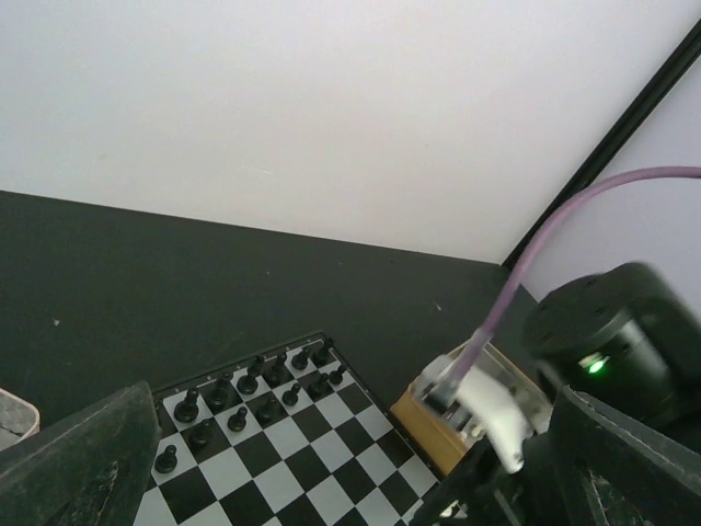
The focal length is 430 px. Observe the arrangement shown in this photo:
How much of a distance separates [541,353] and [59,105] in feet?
1.78

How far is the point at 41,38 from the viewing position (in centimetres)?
42.9

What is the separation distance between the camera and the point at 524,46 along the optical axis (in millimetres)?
641

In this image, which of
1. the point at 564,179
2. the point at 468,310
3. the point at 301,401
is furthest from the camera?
the point at 564,179

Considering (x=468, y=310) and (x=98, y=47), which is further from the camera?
(x=468, y=310)

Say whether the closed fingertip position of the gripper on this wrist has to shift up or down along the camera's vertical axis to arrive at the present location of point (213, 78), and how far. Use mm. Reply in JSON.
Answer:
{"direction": "up", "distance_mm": 258}

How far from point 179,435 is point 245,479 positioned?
0.06 meters

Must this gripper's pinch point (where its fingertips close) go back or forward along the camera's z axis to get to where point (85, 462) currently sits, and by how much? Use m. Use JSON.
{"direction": "back", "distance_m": 0.024}

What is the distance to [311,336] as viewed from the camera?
1.663 ft

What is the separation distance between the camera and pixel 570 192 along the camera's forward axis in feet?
2.93

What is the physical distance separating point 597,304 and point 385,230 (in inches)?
23.73

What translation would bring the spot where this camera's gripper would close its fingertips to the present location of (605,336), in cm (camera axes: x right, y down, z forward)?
(10.8, -0.2, 8.8)

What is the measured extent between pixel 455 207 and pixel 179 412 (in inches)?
24.57

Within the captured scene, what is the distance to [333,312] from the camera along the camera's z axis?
574mm

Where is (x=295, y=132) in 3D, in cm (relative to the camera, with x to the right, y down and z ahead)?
(-8.0, -18.6, 59.8)

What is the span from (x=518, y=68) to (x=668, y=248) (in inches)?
16.52

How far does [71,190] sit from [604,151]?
0.92 meters

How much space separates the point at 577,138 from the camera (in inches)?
32.36

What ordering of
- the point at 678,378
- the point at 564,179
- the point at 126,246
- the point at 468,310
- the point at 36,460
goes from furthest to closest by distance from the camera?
the point at 564,179 > the point at 468,310 > the point at 126,246 > the point at 678,378 > the point at 36,460

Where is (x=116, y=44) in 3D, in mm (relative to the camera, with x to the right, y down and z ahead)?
(-253, -237, 455)

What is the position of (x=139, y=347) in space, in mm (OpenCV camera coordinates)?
(-203, 79, 407)

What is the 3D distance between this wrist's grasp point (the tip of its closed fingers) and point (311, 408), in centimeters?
34.2

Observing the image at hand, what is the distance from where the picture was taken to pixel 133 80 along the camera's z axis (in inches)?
19.00

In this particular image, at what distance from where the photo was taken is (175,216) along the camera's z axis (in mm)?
599

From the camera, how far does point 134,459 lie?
0.09 metres

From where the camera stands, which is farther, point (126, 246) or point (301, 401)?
point (126, 246)

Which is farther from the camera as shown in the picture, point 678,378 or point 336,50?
point 336,50
